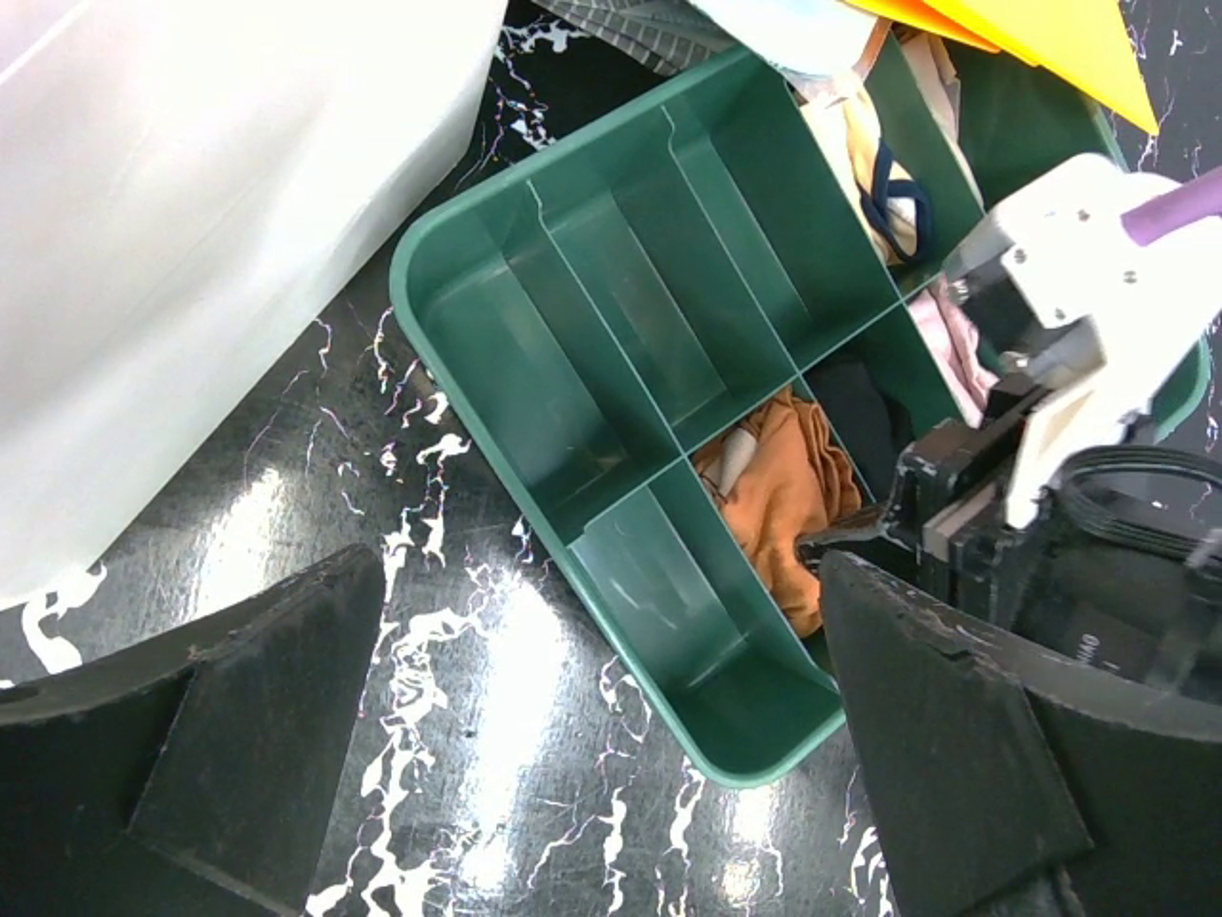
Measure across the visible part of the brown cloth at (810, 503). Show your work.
Real size ≈ 5.4 cm
Edge pixels: (742, 545), (853, 478)
Apparent size = √((853 - 742)² + (545 - 478)²) = 130 px
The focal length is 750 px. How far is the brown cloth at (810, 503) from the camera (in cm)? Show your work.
Distance from the camera = focal length × real size / apparent size = 750 × 5.4 / 130 = 31.2 cm
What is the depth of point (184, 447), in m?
0.28
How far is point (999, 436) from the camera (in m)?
0.20
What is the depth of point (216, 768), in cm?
8.6
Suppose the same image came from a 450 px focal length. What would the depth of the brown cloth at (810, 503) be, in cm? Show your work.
Distance from the camera = focal length × real size / apparent size = 450 × 5.4 / 130 = 18.7 cm
